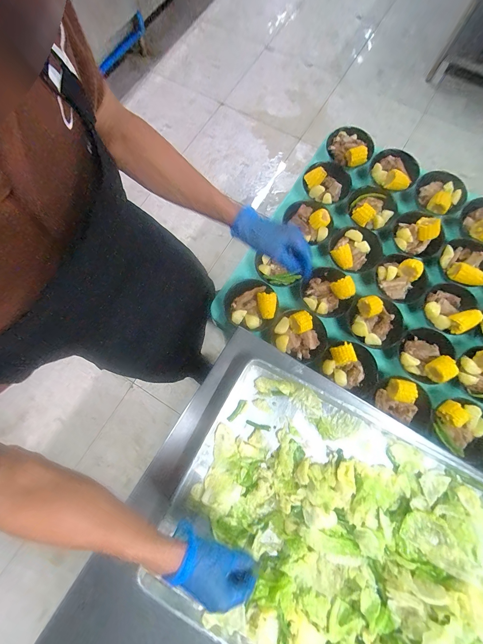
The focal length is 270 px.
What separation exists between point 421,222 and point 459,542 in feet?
2.402

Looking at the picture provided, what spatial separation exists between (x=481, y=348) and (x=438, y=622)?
563 mm

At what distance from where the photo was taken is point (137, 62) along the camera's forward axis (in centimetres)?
170.3

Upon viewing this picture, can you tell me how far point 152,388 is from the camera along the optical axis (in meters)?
1.390

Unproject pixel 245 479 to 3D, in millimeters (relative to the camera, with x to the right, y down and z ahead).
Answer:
(7, 307, 523)

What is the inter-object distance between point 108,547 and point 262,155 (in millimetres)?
1816

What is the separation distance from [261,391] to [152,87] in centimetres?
213.5

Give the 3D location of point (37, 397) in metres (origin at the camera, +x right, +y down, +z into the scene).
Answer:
(-1.017, 0.379, 1.335)

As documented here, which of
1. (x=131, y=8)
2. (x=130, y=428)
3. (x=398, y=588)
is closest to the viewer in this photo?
(x=398, y=588)

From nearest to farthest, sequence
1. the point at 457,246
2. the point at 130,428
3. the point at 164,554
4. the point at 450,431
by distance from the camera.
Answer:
1. the point at 164,554
2. the point at 450,431
3. the point at 457,246
4. the point at 130,428

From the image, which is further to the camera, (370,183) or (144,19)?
(144,19)

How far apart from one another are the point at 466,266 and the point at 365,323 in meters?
0.313

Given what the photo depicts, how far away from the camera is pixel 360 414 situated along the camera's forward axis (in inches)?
20.83

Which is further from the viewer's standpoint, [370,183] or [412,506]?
[370,183]

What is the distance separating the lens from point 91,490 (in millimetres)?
374

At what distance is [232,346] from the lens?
61.5 cm

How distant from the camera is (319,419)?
547 millimetres

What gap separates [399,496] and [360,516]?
0.277 ft

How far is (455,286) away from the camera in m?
0.725

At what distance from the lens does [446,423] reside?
621 millimetres

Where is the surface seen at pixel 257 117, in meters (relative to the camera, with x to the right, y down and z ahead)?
(0.098, -1.235, 1.619)

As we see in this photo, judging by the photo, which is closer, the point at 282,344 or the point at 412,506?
the point at 412,506

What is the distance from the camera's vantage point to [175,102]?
1.699 metres
